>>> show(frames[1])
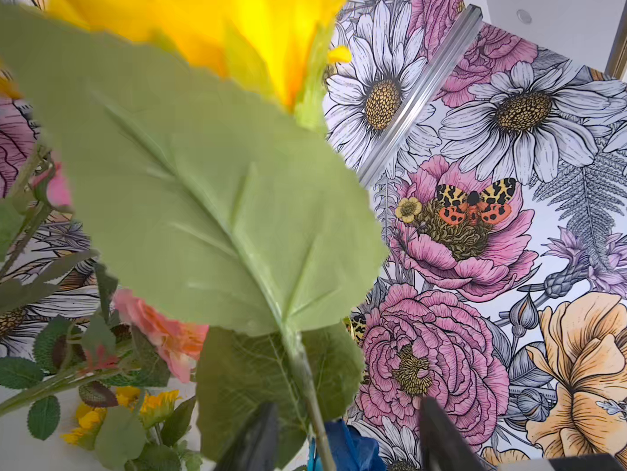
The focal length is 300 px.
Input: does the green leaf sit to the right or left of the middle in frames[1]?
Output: Left
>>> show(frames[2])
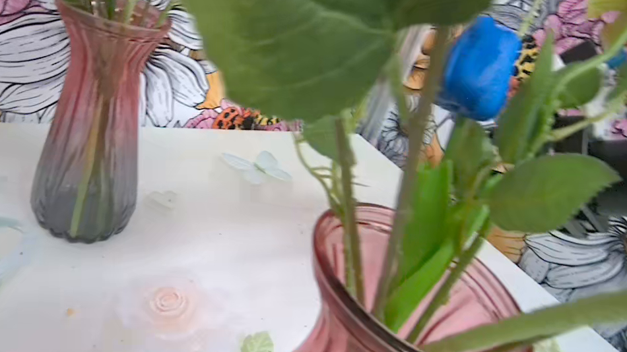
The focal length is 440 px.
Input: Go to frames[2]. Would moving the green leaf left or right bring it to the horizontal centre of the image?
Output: Left
